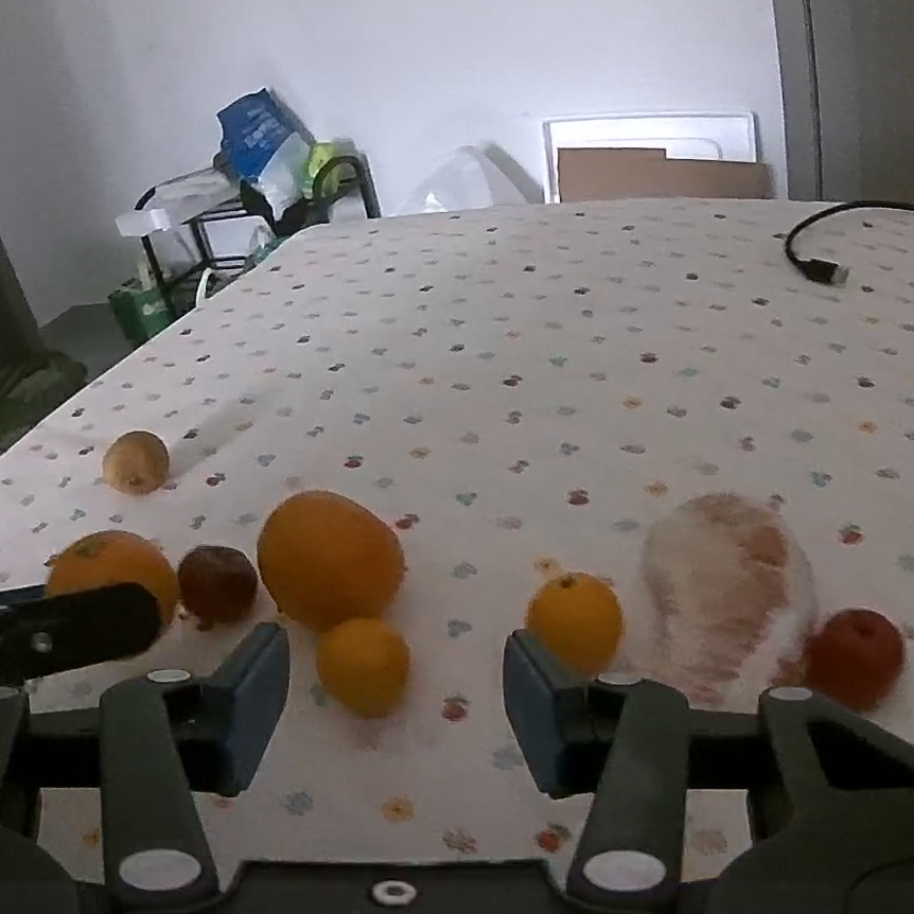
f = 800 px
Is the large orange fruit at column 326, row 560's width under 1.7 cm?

no

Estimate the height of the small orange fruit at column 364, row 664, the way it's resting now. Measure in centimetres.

1.9 cm

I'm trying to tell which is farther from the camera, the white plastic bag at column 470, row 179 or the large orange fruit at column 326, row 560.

the white plastic bag

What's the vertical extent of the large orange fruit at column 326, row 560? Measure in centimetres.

3.7 cm

